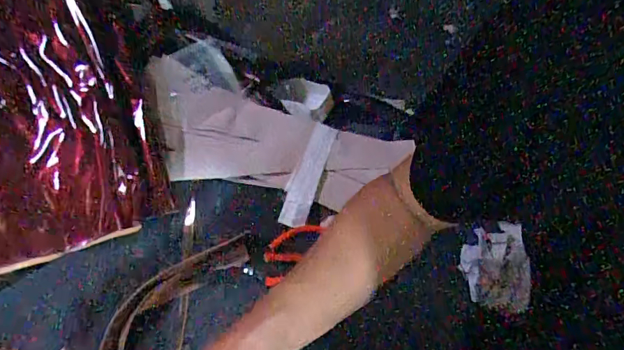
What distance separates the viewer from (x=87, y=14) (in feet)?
2.109

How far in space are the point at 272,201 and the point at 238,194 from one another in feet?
0.168

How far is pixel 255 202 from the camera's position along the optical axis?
24.72 inches

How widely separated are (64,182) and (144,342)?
0.256 meters

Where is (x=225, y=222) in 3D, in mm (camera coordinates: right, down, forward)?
(-123, 66, 613)

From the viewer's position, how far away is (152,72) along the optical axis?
67.2 centimetres

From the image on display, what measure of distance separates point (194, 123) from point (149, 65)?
11.4cm

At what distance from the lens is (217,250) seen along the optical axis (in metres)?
0.594

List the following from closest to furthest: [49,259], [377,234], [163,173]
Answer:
[377,234]
[49,259]
[163,173]

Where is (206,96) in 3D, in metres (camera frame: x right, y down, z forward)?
(-0.169, -0.127, 0.699)

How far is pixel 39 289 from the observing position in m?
0.540

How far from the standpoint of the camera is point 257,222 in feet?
2.026

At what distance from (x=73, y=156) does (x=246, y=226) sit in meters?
0.262

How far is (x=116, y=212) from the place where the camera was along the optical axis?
587mm

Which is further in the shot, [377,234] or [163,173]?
[163,173]

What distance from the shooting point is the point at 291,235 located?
616 mm

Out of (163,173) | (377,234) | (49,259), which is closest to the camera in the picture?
(377,234)

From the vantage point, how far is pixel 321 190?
639mm

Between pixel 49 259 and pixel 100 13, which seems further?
pixel 100 13

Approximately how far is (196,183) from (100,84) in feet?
0.645

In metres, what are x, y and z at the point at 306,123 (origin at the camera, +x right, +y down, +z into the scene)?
(-0.010, -0.081, 0.690)

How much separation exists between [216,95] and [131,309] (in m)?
0.346

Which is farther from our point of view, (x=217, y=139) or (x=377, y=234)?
(x=217, y=139)
